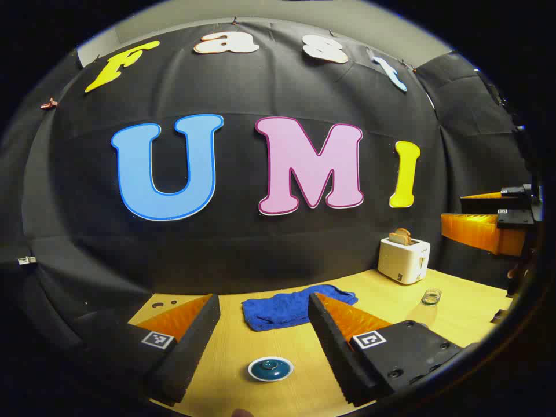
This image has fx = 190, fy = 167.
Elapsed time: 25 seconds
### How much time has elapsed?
25 seconds have elapsed.

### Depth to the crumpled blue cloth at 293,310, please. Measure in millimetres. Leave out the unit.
456

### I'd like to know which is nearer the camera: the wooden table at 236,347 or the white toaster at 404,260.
wooden table

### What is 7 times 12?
7 times 12 is 84.

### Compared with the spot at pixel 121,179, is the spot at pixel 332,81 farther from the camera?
Yep

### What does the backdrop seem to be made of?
Black fabric

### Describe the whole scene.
A wide-angle camera looks past a gripper's jaws at a light wooden table holding a crumpled blue cloth, a white toaster with bread in it, a clear glass item and a small round teal object with a pale rim. Behind it hangs a black backdrop decorated with large colourful letters. Part of another gripper with an orange finger shows at the right.

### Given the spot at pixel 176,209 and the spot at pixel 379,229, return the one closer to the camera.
spot at pixel 176,209

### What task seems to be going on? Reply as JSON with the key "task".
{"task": "tabletop manipulation with a gripper, exact goal unclear"}

